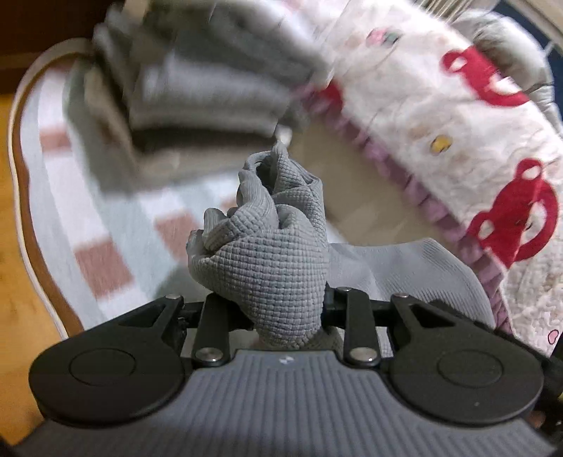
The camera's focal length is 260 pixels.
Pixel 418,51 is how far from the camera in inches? 17.3
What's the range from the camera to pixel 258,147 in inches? 20.0
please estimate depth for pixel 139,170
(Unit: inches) 13.2
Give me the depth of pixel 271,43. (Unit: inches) 11.4
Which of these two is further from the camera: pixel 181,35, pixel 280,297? pixel 181,35
